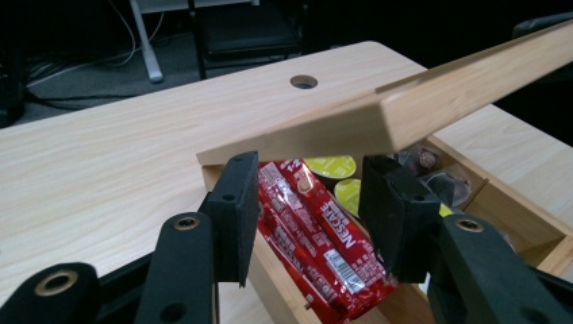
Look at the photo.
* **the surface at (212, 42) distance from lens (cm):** 111.9
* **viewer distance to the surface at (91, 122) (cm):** 41.8
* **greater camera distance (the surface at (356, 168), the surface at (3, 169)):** surface at (3, 169)
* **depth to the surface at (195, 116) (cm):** 43.8
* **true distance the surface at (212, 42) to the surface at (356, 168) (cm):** 101.0
